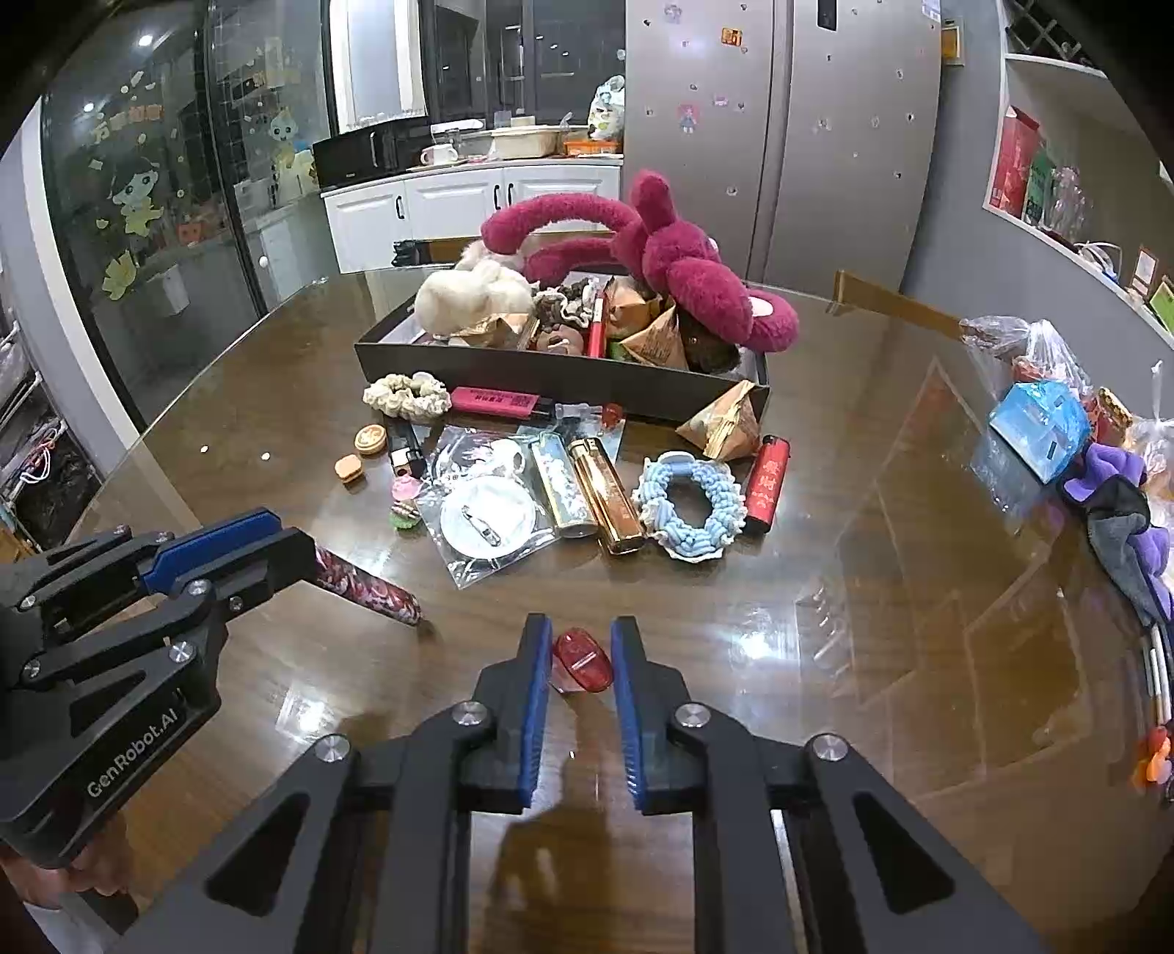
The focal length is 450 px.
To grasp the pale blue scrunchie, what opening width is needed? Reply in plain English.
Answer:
About 0.062 metres, judging by the image.
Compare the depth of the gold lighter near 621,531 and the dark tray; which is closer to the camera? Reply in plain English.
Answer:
The gold lighter is in front.
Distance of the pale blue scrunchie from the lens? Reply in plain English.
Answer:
It's 0.226 metres away.
